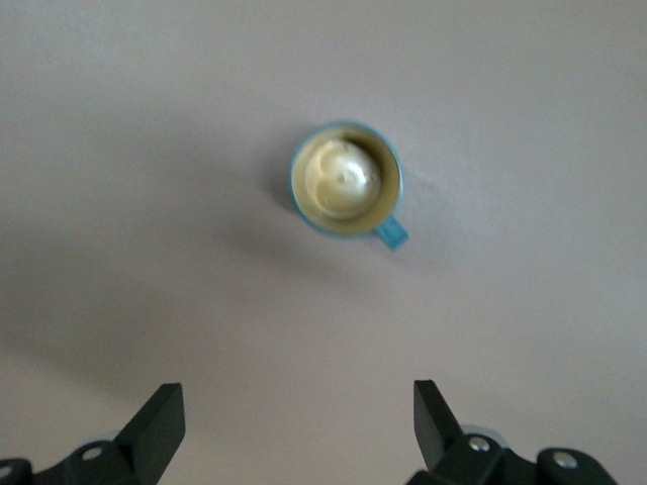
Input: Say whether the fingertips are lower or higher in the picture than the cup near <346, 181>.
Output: Lower.
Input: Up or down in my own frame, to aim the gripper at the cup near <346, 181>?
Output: Up.
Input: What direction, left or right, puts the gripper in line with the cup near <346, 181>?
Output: Right.
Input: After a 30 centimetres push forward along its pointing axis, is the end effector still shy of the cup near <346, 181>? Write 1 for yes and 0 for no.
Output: 0
